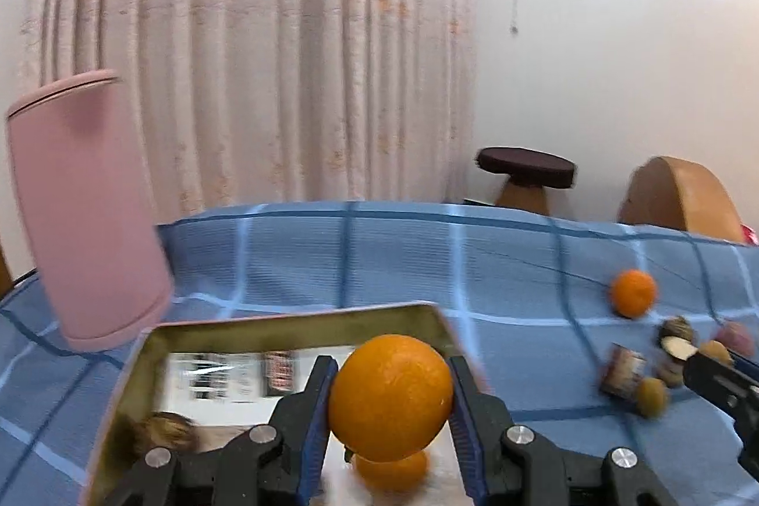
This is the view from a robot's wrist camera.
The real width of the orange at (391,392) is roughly 3.4 centimeters.
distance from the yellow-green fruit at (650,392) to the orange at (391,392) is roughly 20.7 centimeters
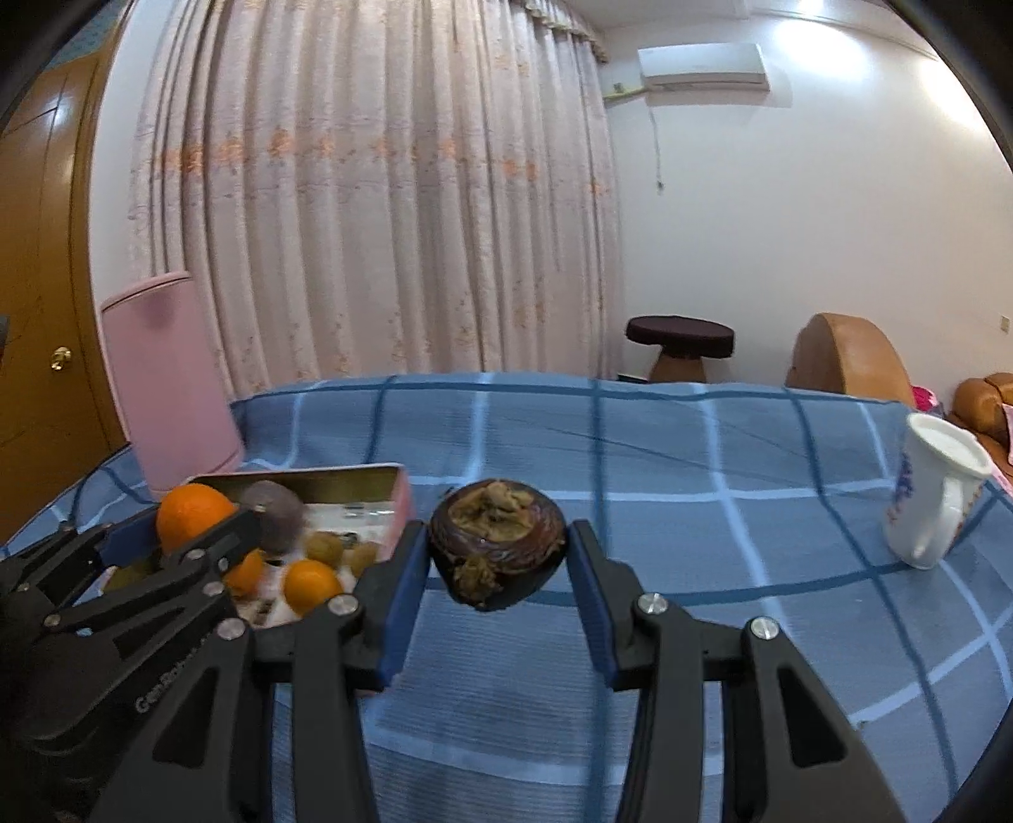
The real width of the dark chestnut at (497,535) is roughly 4.1 centimeters.
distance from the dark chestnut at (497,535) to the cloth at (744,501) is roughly 25.5 centimeters
